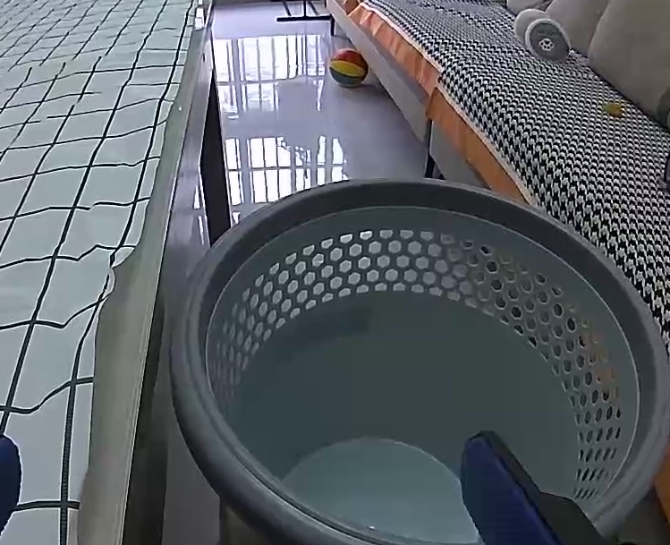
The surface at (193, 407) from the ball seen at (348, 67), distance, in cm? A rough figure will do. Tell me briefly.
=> That's roughly 225cm.
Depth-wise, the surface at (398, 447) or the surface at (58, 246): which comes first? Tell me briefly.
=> Going with the surface at (58, 246).
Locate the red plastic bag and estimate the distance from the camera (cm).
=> I'd need a view that shows the red plastic bag, and this one doesn't.
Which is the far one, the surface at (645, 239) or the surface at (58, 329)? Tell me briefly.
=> The surface at (645, 239) is the farther one.
